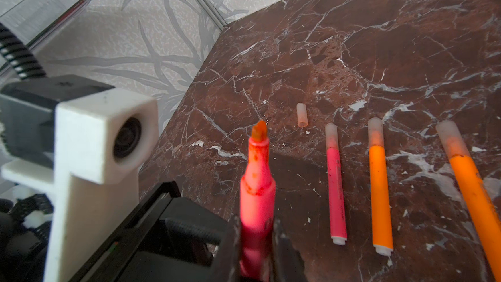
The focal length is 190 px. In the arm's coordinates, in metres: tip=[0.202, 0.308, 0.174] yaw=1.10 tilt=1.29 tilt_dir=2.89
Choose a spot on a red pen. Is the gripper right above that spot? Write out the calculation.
Red pen: at (257, 188)
Where the gripper would land: (349, 263)
Offset right in the picture ≈ 0.019 m (measured parallel to the ground, though from here the point appears left of the landing spot)
Offset up in the picture ≈ 0.005 m
Picture right, in the arm's axes = (cos(yaw), sin(yaw)) = (cos(1.10), sin(1.10)) = (0.454, 0.891)
Picture up, in the arm's axes = (-sin(yaw), cos(yaw)) = (-0.891, 0.454)
Move = offset right * picture right + offset up * picture up = 0.019 * (0.454, 0.891) + 0.005 * (-0.891, 0.454) = (0.004, 0.019) m
New position = tip + move = (0.202, 0.308) + (0.004, 0.019) = (0.206, 0.327) m
Distance to move = sqrt(0.004^2 + 0.019^2) = 0.019 m
Lined up (within 0.02 m)? 0.019 < 0.02, so yes
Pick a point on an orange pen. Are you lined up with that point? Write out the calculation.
Orange pen: at (383, 241)
Where the gripper would land: (349, 263)
Offset right in the picture ≈ 0.038 m
Offset up in the picture ≈ 0.011 m
Picture right, in the arm's axes = (cos(yaw), sin(yaw)) = (cos(1.10), sin(1.10)) = (0.454, 0.891)
Picture up, in the arm's axes = (-sin(yaw), cos(yaw)) = (-0.891, 0.454)
Move = offset right * picture right + offset up * picture up = 0.038 * (0.454, 0.891) + 0.011 * (-0.891, 0.454) = (0.007, 0.039) m
New position = tip + move = (0.202, 0.308) + (0.007, 0.039) = (0.209, 0.347) m
Distance to move = sqrt(0.007^2 + 0.039^2) = 0.040 m
Lined up (within 0.02 m)? 0.040 >= 0.02, so no
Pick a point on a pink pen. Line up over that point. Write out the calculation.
Pink pen: at (339, 235)
Where the gripper would land: (349, 263)
Offset right in the picture ≈ 0.001 m
Offset up in the picture ≈ 0.021 m
Picture right, in the arm's axes = (cos(yaw), sin(yaw)) = (cos(1.10), sin(1.10)) = (0.454, 0.891)
Picture up, in the arm's axes = (-sin(yaw), cos(yaw)) = (-0.891, 0.454)
Move = offset right * picture right + offset up * picture up = 0.001 * (0.454, 0.891) + 0.021 * (-0.891, 0.454) = (-0.018, 0.010) m
New position = tip + move = (0.202, 0.308) + (-0.018, 0.010) = (0.184, 0.318) m
Distance to move = sqrt((-0.018)^2 + 0.010^2) = 0.021 m
Lined up to begin with (within 0.02 m)? 0.021 >= 0.02, so no
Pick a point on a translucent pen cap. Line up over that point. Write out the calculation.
Translucent pen cap: at (447, 130)
Where the gripper would land: (349, 263)
Offset right in the picture ≈ 0.130 m
Offset up in the picture ≈ 0.089 m
Picture right, in the arm's axes = (cos(yaw), sin(yaw)) = (cos(1.10), sin(1.10)) = (0.454, 0.891)
Picture up, in the arm's axes = (-sin(yaw), cos(yaw)) = (-0.891, 0.454)
Move = offset right * picture right + offset up * picture up = 0.130 * (0.454, 0.891) + 0.089 * (-0.891, 0.454) = (-0.020, 0.156) m
New position = tip + move = (0.202, 0.308) + (-0.020, 0.156) = (0.182, 0.464) m
Distance to move = sqrt((-0.020)^2 + 0.156^2) = 0.157 m
Lined up to begin with (within 0.02 m)? 0.157 >= 0.02, so no
